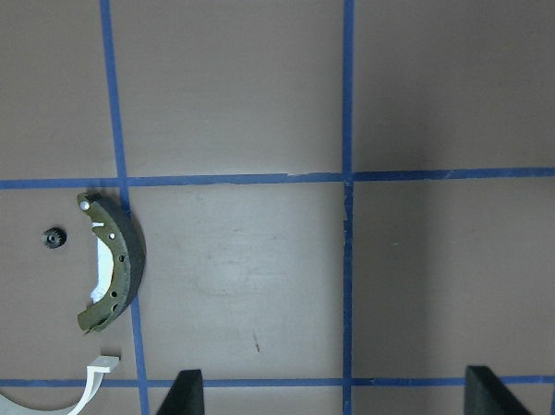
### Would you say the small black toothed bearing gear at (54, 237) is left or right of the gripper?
Left

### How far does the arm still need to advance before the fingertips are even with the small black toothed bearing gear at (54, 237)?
305 mm

